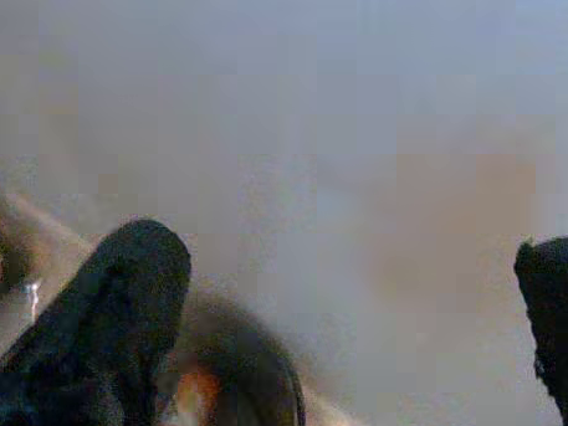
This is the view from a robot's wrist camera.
What's the depth to the bottle seen at <187, 406>? Roughly is fine.
=> Approx. 653mm
point <83, 293> vs point <70, 251>, which is further away
=> Point <70, 251>
I'd like to know the distance between the bottle seen at <187, 406> and point <83, 293>. Roughly is fine.
=> Approx. 632mm
How far back from the lens is point <182, 290>? Roughly is fine.
=> Approx. 98mm
At what distance from the camera does point <95, 406> appear? Roughly is fine.
=> Approx. 65mm
Where along the depth axis is point <95, 378>, counting from the camera? Roughly is fine.
=> Approx. 66mm
Which one is deeper in the image, point <173, 401> or point <532, 297>?
=> Point <173, 401>
What is the direct line distance between point <95, 406> and point <95, 378>? Roughly is fine.
=> Approx. 3mm
